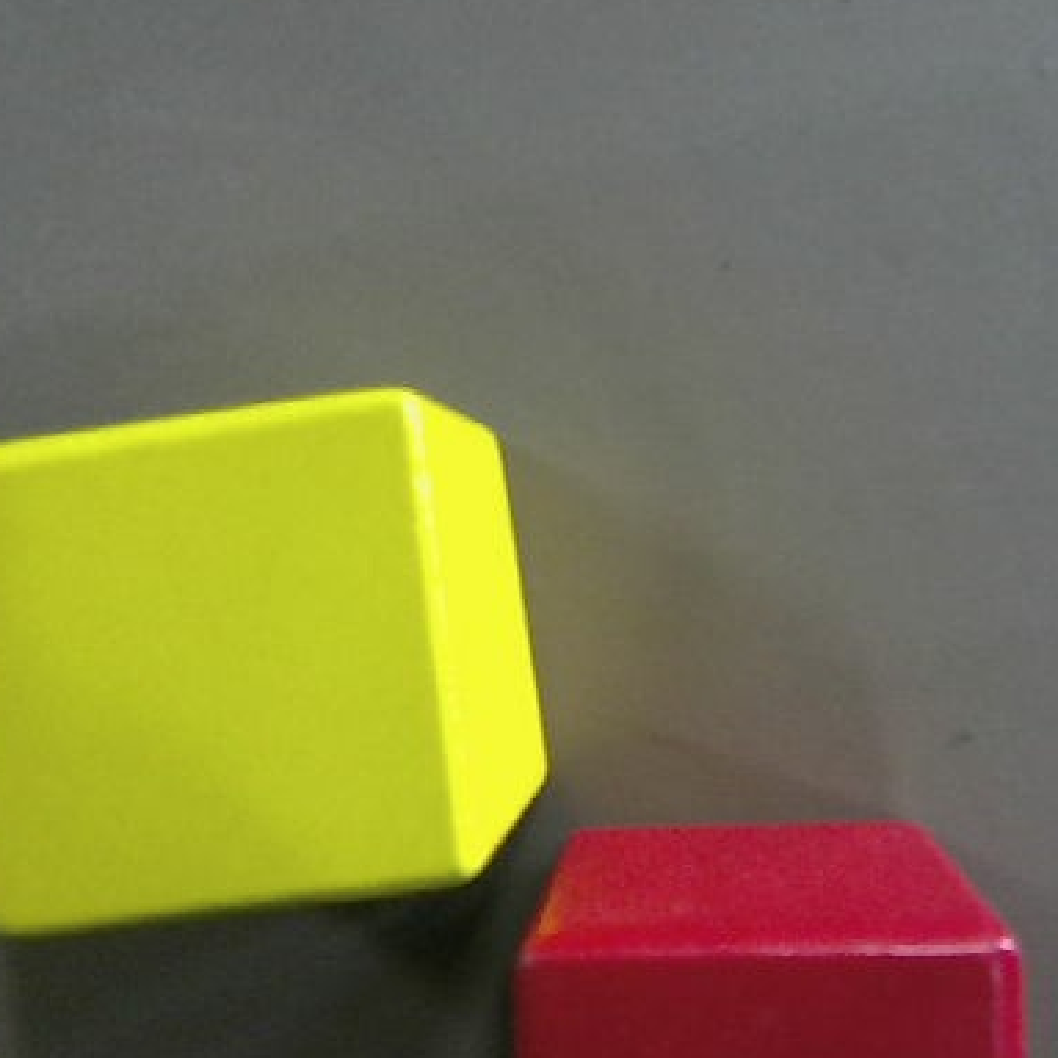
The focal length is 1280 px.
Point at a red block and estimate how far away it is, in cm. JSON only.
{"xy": [738, 987], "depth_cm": 11.7}
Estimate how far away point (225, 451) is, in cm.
12.7
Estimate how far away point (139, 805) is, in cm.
12.6
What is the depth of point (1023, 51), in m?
0.176
